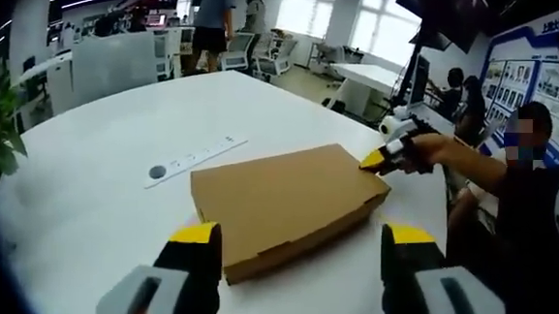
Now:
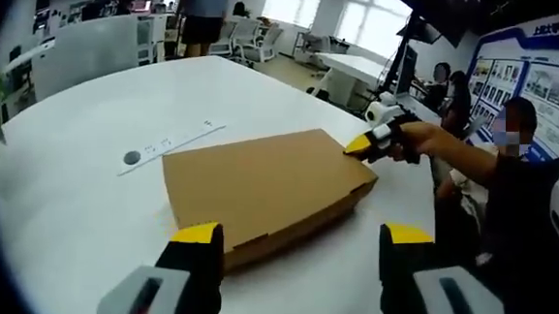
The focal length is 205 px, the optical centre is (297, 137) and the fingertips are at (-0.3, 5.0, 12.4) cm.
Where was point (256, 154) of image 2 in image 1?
[277, 170]
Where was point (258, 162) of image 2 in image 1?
[279, 177]
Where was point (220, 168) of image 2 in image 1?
[245, 183]
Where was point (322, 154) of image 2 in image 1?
[338, 169]
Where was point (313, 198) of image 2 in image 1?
[329, 209]
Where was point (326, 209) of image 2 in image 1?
[342, 219]
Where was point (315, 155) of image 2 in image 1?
[332, 170]
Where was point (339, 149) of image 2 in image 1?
[355, 164]
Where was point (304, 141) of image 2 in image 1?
[322, 157]
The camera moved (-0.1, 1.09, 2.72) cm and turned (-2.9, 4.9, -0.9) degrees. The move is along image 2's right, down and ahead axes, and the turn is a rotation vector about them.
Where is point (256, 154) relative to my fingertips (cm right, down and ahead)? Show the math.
Same point in image 1: (277, 170)
Lens distortion: small
Corrected for the turn = (277, 170) rotated by (2.9, -4.9, 0.9) degrees = (259, 159)
Shift in y = 159 - 154 = 5 px, too small to triangulate
Depth by eye ~ 29.2 cm
Right of the camera = (x - centre x) * depth / focal length = (256 - 297) * 29.2 / 205 = -5.8 cm
Down from the camera = (y - centre y) * depth / focal length = (154 - 137) * 29.2 / 205 = 2.4 cm
From the fingertips = (right, down, depth) - fingertips = (-5.8, 2.4, 29.2) - (-0.3, 5.0, 12.4) = (-5.5, -2.6, 16.8) cm
Would closing now pinch that exact spot? no
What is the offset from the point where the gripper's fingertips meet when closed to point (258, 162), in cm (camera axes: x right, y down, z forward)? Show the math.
Same point in image 1: (279, 177)
Lens distortion: small
Corrected for the turn = (279, 177) rotated by (2.9, -4.9, 0.9) degrees = (261, 166)
Shift in y = 166 - 162 = 4 px, too small to triangulate
Depth by eye ~ 28.0 cm
Right of the camera = (x - centre x) * depth / focal length = (258 - 297) * 28.0 / 205 = -5.3 cm
Down from the camera = (y - centre y) * depth / focal length = (162 - 137) * 28.0 / 205 = 3.4 cm
From the fingertips = (right, down, depth) - fingertips = (-5.3, 3.4, 28.0) - (-0.3, 5.0, 12.4) = (-5.0, -1.6, 15.6) cm
Would closing now pinch that exact spot? no
